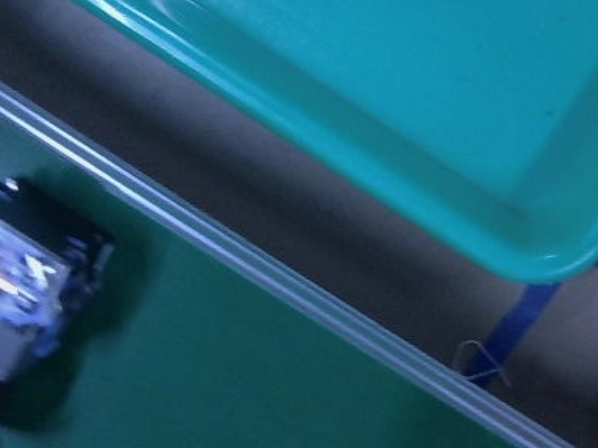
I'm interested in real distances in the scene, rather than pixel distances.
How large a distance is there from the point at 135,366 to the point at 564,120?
16.3cm

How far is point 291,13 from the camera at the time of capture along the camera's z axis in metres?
0.26

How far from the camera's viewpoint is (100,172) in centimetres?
20.7

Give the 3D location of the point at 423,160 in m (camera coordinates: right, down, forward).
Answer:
(0.044, -0.023, 0.256)

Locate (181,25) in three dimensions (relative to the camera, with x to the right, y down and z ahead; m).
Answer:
(-0.038, -0.065, 0.246)

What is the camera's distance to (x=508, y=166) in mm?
253

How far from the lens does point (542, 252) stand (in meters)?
0.23

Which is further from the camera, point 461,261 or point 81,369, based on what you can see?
point 461,261

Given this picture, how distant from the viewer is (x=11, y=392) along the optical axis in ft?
0.72

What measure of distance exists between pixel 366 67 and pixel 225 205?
2.84 inches

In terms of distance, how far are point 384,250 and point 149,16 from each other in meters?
0.11

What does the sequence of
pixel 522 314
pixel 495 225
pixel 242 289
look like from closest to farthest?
pixel 242 289 < pixel 495 225 < pixel 522 314

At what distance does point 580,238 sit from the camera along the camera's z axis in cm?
23.2

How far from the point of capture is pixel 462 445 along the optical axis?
202 mm

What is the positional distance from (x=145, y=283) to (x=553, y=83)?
0.495ft

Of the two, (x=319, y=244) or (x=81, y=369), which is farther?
(x=319, y=244)

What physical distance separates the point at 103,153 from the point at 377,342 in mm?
99

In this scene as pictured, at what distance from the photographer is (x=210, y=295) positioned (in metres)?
0.21

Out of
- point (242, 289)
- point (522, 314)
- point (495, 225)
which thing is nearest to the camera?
point (242, 289)

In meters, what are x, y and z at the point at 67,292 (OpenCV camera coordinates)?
(-0.059, 0.018, 0.193)

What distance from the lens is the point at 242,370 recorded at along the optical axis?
209 millimetres

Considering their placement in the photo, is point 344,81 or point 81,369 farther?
point 344,81
